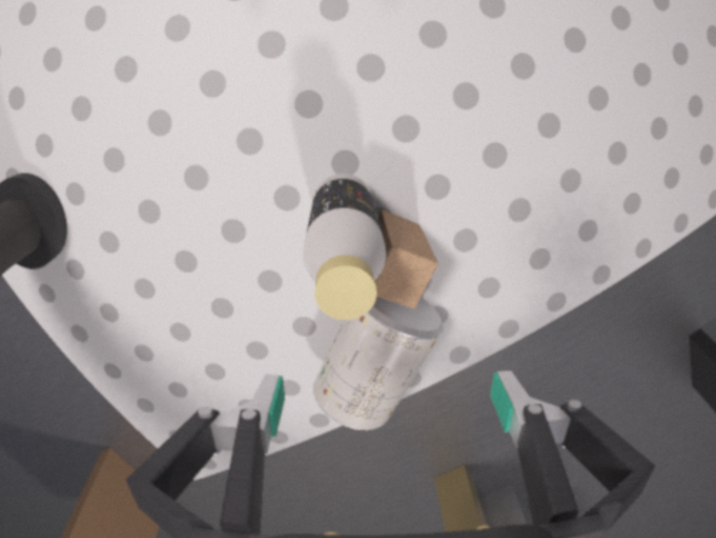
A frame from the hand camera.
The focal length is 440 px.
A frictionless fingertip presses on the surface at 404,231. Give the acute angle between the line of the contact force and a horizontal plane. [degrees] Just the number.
0

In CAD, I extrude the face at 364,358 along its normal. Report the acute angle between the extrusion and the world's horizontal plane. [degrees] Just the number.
59

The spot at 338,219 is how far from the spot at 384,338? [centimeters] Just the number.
11

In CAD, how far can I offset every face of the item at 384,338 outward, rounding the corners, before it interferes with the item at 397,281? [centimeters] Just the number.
2

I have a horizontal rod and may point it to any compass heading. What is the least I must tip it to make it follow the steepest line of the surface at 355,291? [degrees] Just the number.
0

